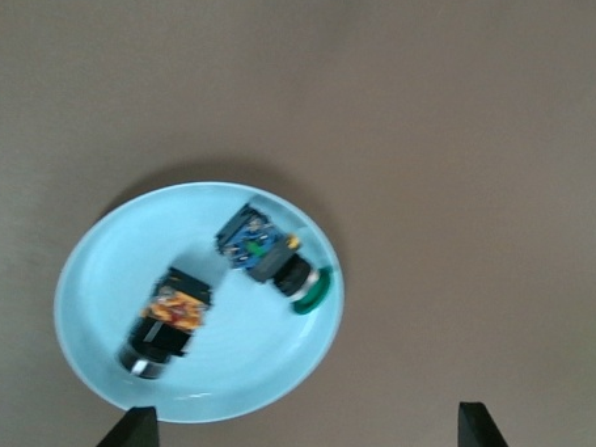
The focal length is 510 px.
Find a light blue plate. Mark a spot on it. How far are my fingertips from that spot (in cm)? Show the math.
Where the fingertips would meet: at (311, 414), depth ≈ 16.4 cm
Light blue plate: at (253, 353), depth ≈ 38.5 cm
Forward = object depth − fingertip depth = 38.5 − 16.4 = 22.1 cm
Right of the fingertips ≈ -5.8 cm
Down from the fingertips ≈ 3.7 cm
Distance = √(forward² + right² + down²) = √(22.1² + (-5.8)² + 3.7²) = 23.1 cm
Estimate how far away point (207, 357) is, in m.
0.375
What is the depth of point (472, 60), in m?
0.346
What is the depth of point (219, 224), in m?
0.338
